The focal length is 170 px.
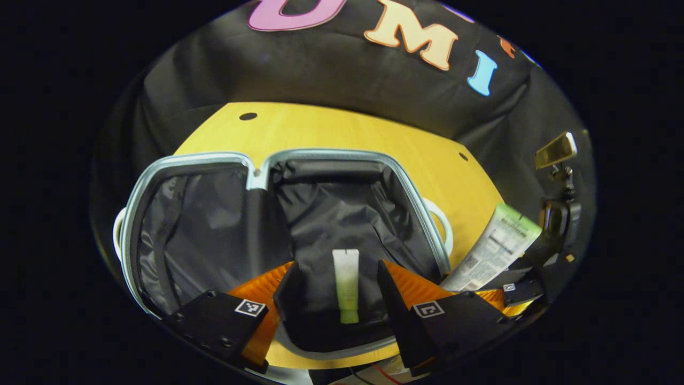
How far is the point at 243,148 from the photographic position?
31.0 centimetres

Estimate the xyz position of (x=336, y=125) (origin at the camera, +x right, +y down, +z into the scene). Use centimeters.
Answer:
(-1.5, -22.4, 44.7)

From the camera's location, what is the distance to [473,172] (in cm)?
53.2

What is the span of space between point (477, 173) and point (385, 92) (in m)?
0.519

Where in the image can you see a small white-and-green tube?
[346,286]

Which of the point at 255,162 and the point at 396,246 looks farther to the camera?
the point at 255,162

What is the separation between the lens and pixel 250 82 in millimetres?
365

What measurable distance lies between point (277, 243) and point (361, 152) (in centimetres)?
18.7

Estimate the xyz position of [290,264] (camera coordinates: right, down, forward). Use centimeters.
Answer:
(-4.5, 6.9, 13.4)

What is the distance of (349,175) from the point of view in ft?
0.873

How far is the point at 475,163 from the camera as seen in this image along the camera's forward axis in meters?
0.611

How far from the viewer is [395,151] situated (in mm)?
437

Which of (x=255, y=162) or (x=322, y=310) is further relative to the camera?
(x=255, y=162)

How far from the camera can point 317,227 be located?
224 mm

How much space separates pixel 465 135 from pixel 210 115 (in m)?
1.041

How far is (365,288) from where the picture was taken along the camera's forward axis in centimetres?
18.2

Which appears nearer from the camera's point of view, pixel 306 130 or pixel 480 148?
pixel 306 130

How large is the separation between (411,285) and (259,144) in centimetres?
38.1

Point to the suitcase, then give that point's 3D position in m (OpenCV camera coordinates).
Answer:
(427, 214), at (0.114, 0.028, 0.204)
